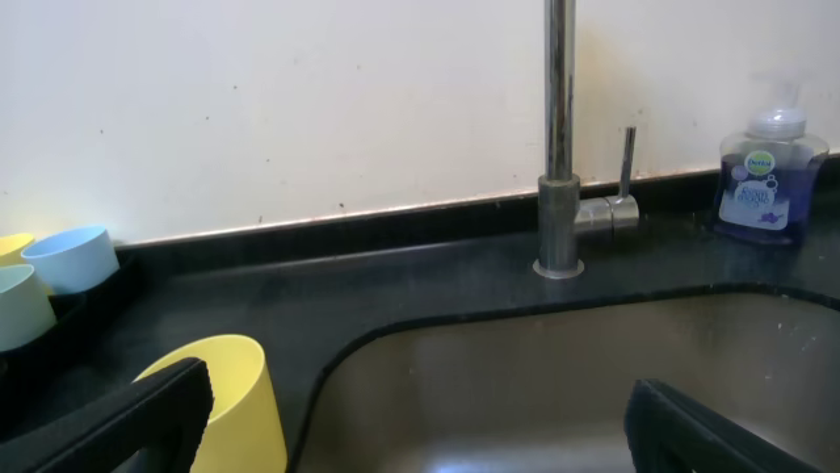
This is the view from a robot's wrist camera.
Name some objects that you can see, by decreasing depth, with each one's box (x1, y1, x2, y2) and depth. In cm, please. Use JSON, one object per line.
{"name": "light blue cup", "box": [21, 226, 119, 294], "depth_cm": 45.3}
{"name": "black tray", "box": [0, 258, 144, 435], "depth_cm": 43.2}
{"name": "metal sink", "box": [297, 294, 840, 473], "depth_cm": 42.4}
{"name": "metal faucet", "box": [533, 0, 639, 279], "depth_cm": 39.2}
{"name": "yellow cup", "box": [136, 335, 287, 473], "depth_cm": 22.3}

